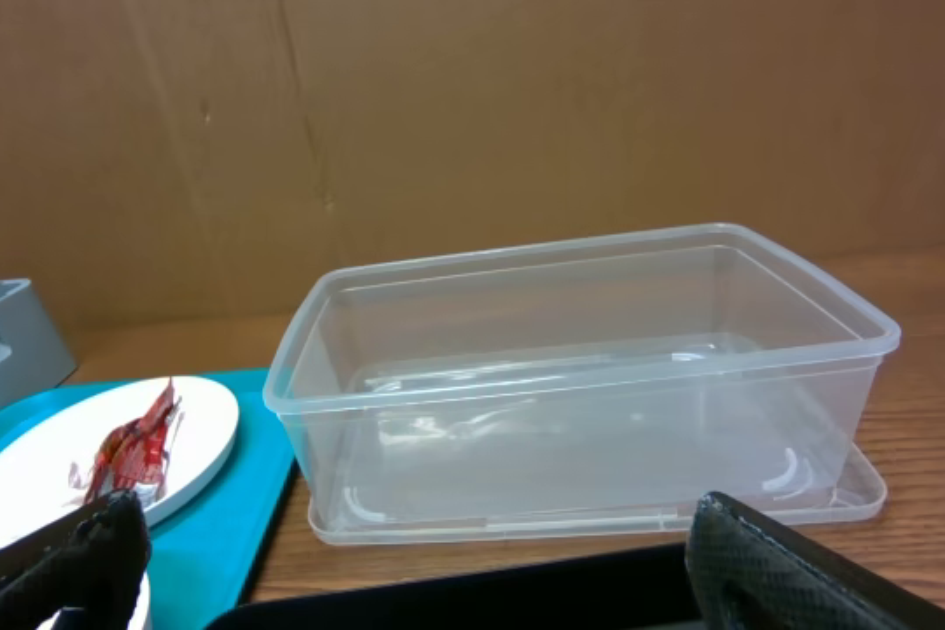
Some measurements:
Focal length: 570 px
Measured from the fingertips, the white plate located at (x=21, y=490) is 41.4 cm away.
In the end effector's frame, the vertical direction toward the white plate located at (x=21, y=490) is down.
